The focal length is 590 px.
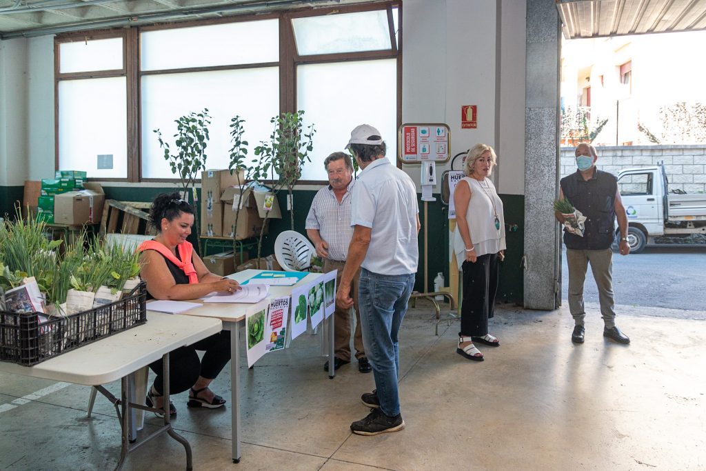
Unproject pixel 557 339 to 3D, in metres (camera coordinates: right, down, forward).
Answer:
(1.63, 0.83, 4.73)

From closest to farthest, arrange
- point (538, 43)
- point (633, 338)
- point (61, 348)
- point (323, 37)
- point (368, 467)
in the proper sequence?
point (61, 348) < point (368, 467) < point (633, 338) < point (538, 43) < point (323, 37)

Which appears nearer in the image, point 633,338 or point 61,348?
point 61,348

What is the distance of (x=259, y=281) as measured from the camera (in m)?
3.54

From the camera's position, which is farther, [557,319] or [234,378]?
[557,319]

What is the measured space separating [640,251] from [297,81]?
6.59 metres

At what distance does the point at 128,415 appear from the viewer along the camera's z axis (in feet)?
8.90

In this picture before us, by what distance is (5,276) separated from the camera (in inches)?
82.4

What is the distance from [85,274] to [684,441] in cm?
288

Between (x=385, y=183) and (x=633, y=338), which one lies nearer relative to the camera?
(x=385, y=183)

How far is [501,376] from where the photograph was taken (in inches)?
153

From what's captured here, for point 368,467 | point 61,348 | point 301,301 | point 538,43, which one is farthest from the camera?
point 538,43

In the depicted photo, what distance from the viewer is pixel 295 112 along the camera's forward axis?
266 inches

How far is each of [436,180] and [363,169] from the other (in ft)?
10.0

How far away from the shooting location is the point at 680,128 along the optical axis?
12594 millimetres

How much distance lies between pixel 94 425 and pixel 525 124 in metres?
4.44

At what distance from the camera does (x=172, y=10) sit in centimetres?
678

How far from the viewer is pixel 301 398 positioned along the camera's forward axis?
11.5 ft

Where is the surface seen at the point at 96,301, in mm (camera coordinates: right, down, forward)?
(-983, 251, 2275)

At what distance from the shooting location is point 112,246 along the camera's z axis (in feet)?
8.14

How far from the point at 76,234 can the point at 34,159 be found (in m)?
1.92

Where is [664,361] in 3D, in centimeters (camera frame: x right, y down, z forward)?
(219, 88, 416)

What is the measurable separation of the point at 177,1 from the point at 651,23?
489 centimetres
